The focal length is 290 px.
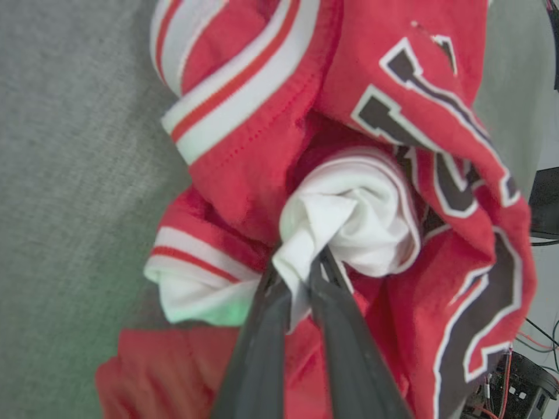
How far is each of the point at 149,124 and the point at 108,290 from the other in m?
0.067

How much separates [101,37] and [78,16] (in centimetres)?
1.0

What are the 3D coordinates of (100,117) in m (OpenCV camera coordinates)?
(-0.068, -0.035, 0.112)

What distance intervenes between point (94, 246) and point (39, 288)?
0.071 ft

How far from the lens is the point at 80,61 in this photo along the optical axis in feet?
0.359

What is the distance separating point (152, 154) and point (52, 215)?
0.041 metres

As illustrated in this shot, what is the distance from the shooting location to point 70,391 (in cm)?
10.9

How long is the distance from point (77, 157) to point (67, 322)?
60mm

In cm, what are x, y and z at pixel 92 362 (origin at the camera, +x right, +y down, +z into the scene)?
(-7.0, 5.7, 11.2)

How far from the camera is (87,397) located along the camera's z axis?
0.111 meters

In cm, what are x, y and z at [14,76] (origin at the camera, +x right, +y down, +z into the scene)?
(-9.3, -4.6, 10.1)

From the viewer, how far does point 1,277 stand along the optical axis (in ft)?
0.330

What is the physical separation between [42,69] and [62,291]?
0.080 m

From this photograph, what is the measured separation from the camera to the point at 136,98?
0.117m

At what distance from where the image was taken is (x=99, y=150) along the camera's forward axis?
113 millimetres

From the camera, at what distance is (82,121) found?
11.0 centimetres

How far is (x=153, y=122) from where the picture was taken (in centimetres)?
12.0

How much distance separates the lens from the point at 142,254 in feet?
0.390
